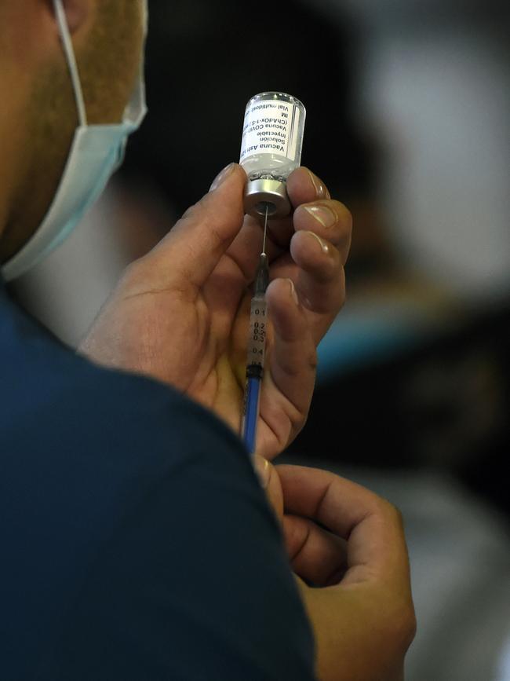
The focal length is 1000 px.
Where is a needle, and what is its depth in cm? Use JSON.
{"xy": [265, 230], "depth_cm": 37.9}
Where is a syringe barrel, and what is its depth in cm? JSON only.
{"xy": [257, 332], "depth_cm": 39.2}
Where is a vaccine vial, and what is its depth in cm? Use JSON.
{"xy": [271, 151], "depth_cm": 36.0}
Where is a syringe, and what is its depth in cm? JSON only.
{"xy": [256, 347], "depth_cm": 39.2}
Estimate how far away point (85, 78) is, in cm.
30.9
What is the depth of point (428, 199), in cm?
47.7
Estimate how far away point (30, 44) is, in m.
0.293
